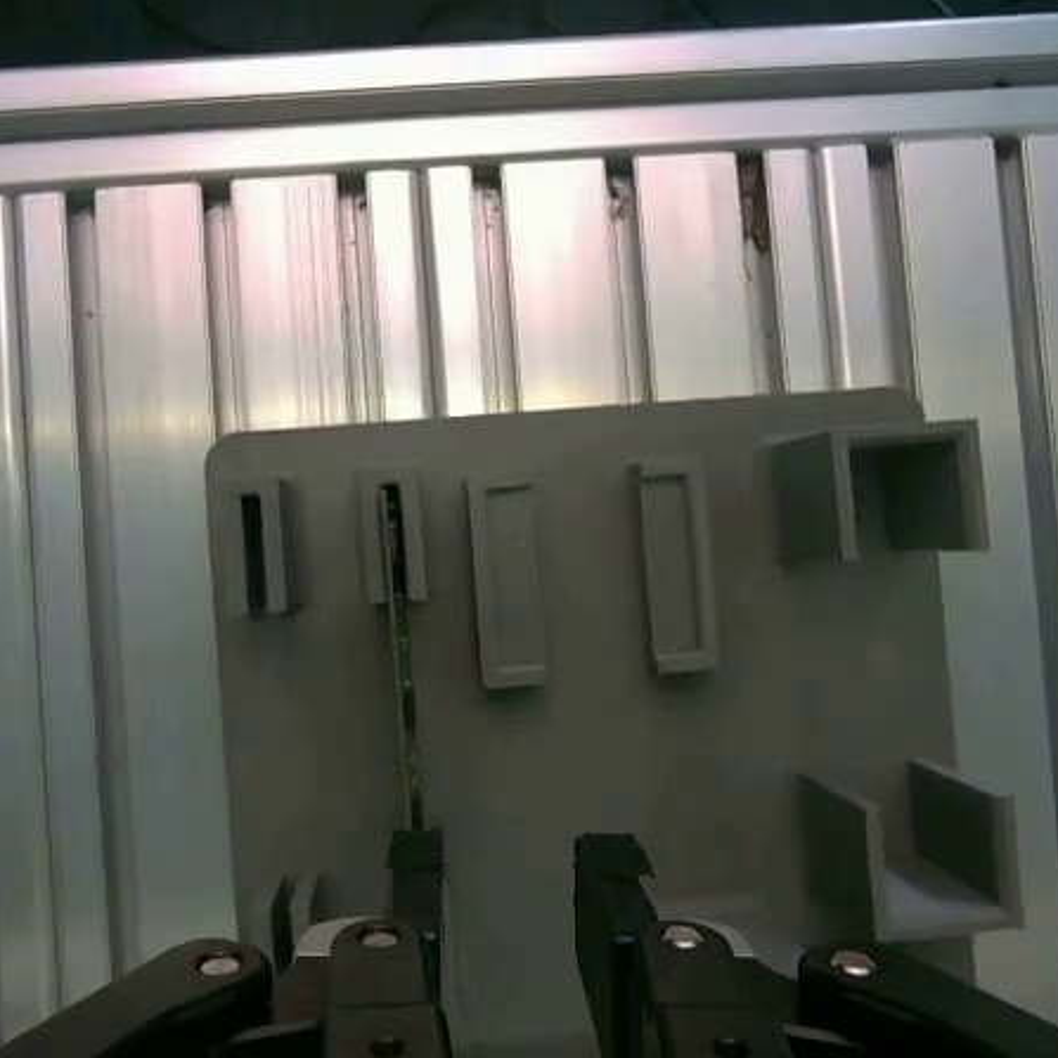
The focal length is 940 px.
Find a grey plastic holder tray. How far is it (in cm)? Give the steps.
Pixel: (678, 621)
Endpoints: (228, 756), (948, 704)
Span in pixels = sqrt((948 - 228)^2 + (756 - 704)^2) = 722 px
Actual span ≈ 20.5 cm
Depth = focal length * actual span / span in pixels = 940 * 20.5 / 722 = 26.7 cm
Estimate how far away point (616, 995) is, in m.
0.121
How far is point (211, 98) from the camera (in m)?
0.274
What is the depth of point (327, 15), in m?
1.103
